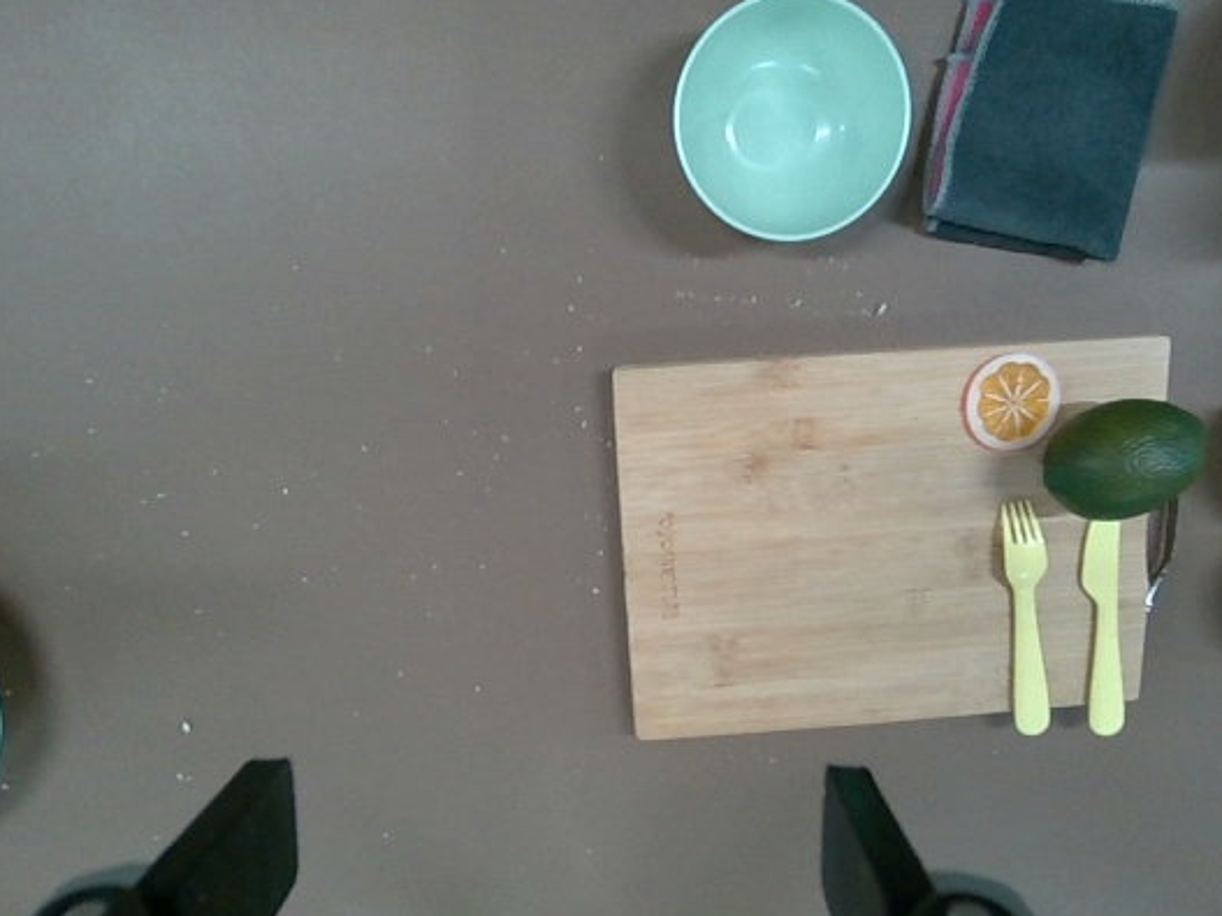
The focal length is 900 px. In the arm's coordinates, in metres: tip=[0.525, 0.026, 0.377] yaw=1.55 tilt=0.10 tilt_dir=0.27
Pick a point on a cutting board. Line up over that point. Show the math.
Cutting board: pixel (815, 548)
Going straight down, the gripper lands at: (583, 427)
Offset right in the image: about 0.138 m
Offset up in the image: about -0.074 m
Image right, in the arm's axes = (cos(yaw), sin(yaw)) = (cos(1.55), sin(1.55)) = (0.021, 1.000)
Image up, in the arm's axes = (-sin(yaw), cos(yaw)) = (-1.000, 0.021)
Move = offset right * image right + offset up * image up = 0.138 * (0.021, 1.000) + (-0.074) * (-1.000, 0.021) = (0.077, 0.136) m
New position = tip + move = (0.525, 0.026) + (0.077, 0.136) = (0.602, 0.162) m
Distance to move = sqrt(0.077^2 + 0.136^2) = 0.156 m
Lined up before the move (within 0.02 m)? 0.156 >= 0.02, so no
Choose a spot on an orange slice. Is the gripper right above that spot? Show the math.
Orange slice: pixel (1009, 404)
Going straight down, the gripper lands at: (583, 427)
Offset right in the image: about 0.248 m
Offset up in the image: about 0.012 m
Image right, in the arm's axes = (cos(yaw), sin(yaw)) = (cos(1.55), sin(1.55)) = (0.021, 1.000)
Image up, in the arm's axes = (-sin(yaw), cos(yaw)) = (-1.000, 0.021)
Move = offset right * image right + offset up * image up = 0.248 * (0.021, 1.000) + 0.012 * (-1.000, 0.021) = (-0.007, 0.248) m
New position = tip + move = (0.525, 0.026) + (-0.007, 0.248) = (0.518, 0.274) m
Distance to move = sqrt((-0.007)^2 + 0.248^2) = 0.248 m
Lined up (within 0.02 m)? 0.248 >= 0.02, so no
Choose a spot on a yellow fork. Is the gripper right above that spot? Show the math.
Yellow fork: pixel (1026, 555)
Going straight down, the gripper lands at: (583, 427)
Offset right in the image: about 0.263 m
Offset up in the image: about -0.078 m
Image right, in the arm's axes = (cos(yaw), sin(yaw)) = (cos(1.55), sin(1.55)) = (0.021, 1.000)
Image up, in the arm's axes = (-sin(yaw), cos(yaw)) = (-1.000, 0.021)
Move = offset right * image right + offset up * image up = 0.263 * (0.021, 1.000) + (-0.078) * (-1.000, 0.021) = (0.084, 0.261) m
New position = tip + move = (0.525, 0.026) + (0.084, 0.261) = (0.609, 0.287) m
Distance to move = sqrt(0.084^2 + 0.261^2) = 0.274 m
Lined up (within 0.02 m)? 0.274 >= 0.02, so no
